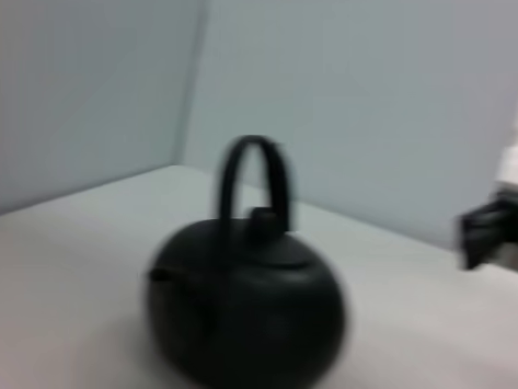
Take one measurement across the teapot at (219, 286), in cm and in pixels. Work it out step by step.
Actual size ≈ 11.3 cm
Edges: (148, 318), (309, 247)
Apparent size = √((309 - 148)² + (318 - 247)²) = 176 px
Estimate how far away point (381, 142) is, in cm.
82.0
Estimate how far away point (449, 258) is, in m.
0.762
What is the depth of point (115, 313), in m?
0.489
